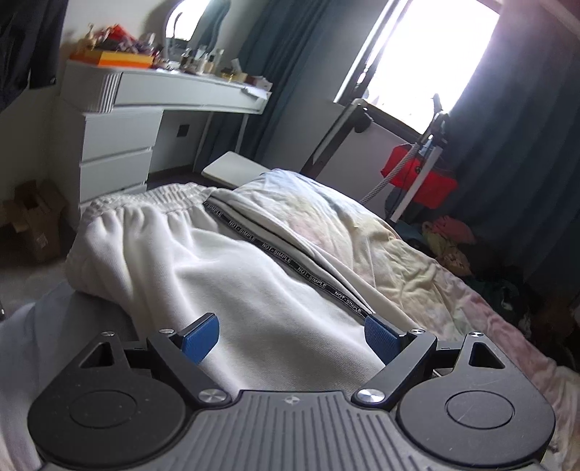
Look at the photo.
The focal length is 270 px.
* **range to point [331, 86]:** 1.57 meters
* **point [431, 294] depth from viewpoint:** 0.53 meters
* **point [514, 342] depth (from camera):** 0.54 meters
